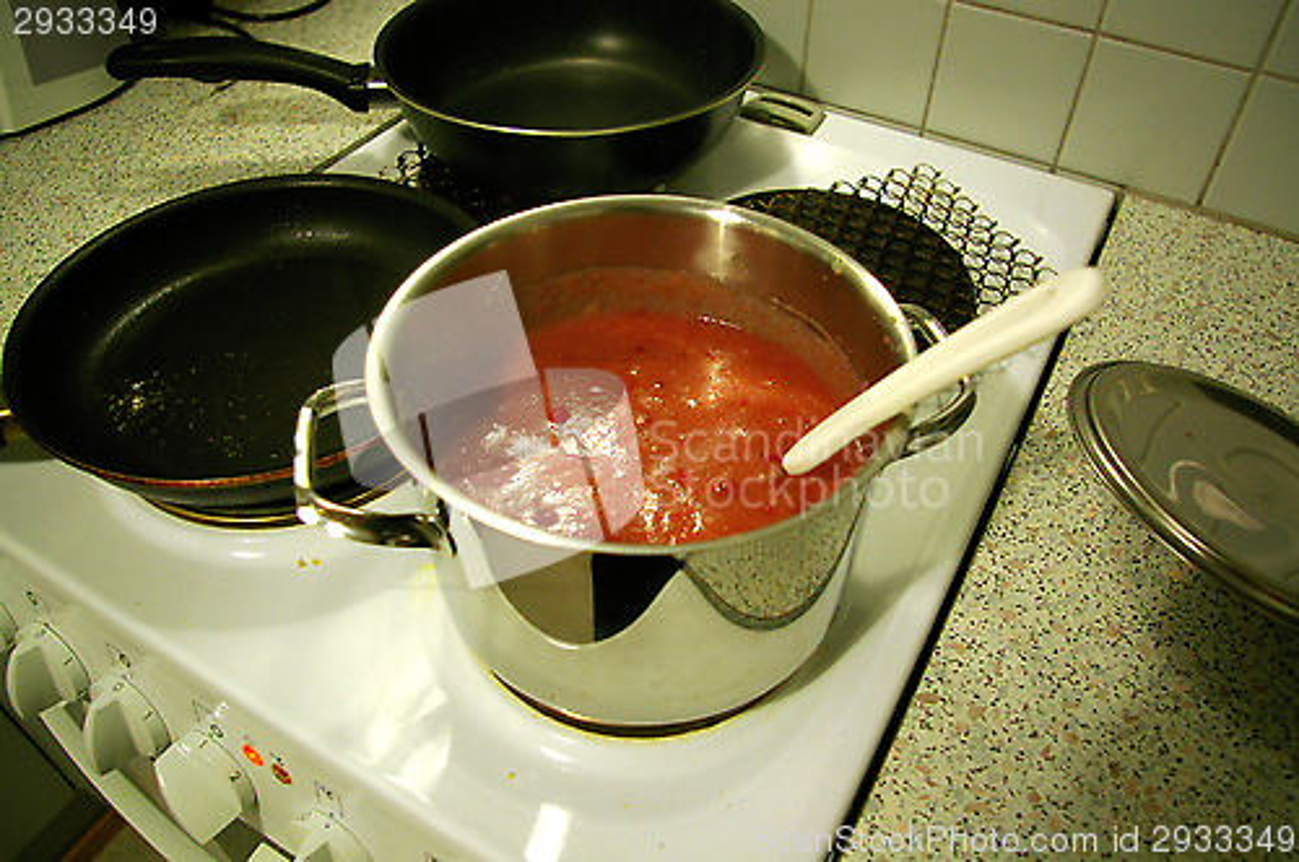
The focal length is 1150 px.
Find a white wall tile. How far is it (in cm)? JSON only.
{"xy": [1152, 120], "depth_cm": 79.0}
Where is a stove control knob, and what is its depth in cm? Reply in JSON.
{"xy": [203, 785], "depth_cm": 57.6}
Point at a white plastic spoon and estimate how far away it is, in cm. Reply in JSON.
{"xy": [954, 362], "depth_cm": 44.5}
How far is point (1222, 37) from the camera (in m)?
0.734
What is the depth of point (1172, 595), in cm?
56.4
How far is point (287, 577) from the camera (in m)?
0.584
